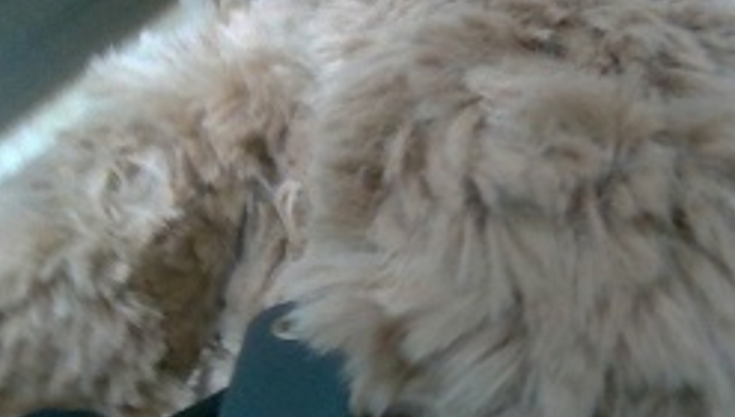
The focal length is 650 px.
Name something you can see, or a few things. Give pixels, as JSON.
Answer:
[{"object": "plush limb", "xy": [569, 317]}]

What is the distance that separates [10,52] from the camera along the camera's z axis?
237 mm

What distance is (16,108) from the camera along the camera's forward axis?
0.734ft

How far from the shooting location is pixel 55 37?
235 mm

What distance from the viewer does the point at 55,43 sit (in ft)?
0.767

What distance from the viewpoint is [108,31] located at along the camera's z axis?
9.07 inches
